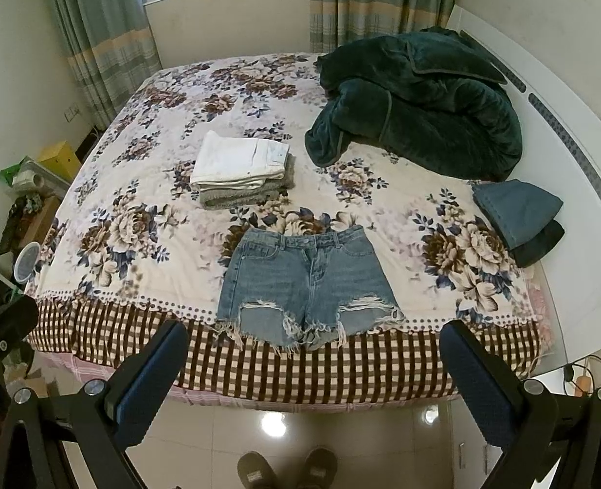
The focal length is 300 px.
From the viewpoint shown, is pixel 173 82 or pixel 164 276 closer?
pixel 164 276

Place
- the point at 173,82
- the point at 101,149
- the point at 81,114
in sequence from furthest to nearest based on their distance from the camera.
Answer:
the point at 81,114, the point at 173,82, the point at 101,149

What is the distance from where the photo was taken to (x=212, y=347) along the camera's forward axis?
0.681 metres

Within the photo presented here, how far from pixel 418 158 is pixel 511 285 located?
54.6 centimetres

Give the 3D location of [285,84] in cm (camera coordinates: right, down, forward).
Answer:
(-8.2, -79.1, 132.7)

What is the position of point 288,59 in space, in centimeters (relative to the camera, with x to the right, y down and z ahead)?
(-7.9, -107.2, 149.8)

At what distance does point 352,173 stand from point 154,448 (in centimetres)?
132.7

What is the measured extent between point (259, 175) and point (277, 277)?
11.82 inches

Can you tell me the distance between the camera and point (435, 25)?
53.63 inches

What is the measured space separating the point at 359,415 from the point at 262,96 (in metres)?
1.423

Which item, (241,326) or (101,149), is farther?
(101,149)

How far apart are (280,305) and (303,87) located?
1071mm

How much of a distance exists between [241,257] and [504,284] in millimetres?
778

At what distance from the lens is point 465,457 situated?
73.0 centimetres

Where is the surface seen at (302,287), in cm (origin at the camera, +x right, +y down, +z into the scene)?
(0.6, 10.9, 76.3)

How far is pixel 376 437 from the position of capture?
918 millimetres

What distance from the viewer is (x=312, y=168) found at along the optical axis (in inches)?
39.80

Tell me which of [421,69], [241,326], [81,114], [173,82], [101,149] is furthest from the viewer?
[81,114]

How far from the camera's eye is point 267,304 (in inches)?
28.95

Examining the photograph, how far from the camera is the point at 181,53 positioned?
171.4 centimetres

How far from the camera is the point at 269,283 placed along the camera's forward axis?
76.9 centimetres

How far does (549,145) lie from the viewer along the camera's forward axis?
2.357ft

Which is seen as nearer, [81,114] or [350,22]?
[350,22]
